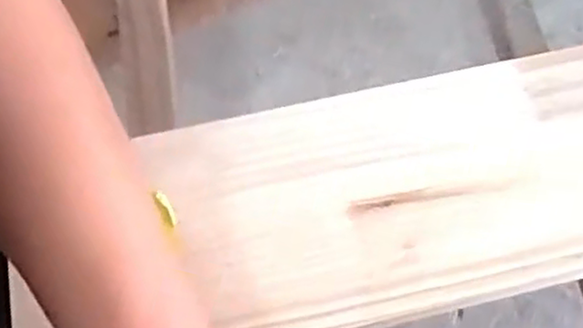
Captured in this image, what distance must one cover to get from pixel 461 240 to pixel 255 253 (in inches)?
3.82

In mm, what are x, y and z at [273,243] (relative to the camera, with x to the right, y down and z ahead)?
(-8, 37, 337)

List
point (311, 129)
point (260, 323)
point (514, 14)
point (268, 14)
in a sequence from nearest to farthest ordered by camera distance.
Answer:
point (260, 323), point (311, 129), point (514, 14), point (268, 14)

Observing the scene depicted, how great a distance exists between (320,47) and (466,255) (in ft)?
0.985

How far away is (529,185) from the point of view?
0.343 m

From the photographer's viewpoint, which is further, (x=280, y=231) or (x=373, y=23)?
(x=373, y=23)

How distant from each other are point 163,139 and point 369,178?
10.4 cm

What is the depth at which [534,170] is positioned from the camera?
1.138 ft

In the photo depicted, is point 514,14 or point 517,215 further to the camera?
point 514,14

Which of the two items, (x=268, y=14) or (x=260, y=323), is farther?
(x=268, y=14)

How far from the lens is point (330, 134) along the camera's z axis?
0.365 m

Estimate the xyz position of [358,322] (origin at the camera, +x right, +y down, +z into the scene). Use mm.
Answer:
(31, 71, 318)

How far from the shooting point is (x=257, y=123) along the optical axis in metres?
0.373

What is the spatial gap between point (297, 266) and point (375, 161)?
0.219 ft

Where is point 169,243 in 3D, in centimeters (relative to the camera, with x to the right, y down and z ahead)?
(-5.5, 3.7, 33.6)

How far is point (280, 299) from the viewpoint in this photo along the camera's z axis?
324 millimetres

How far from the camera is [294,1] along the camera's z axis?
60.5cm

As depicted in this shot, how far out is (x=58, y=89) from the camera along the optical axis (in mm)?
255

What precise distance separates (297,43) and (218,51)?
0.205 ft

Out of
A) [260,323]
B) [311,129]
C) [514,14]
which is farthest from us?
[514,14]

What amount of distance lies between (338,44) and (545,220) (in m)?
0.297

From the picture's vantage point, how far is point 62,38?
26.6 cm

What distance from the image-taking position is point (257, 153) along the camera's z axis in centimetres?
36.2
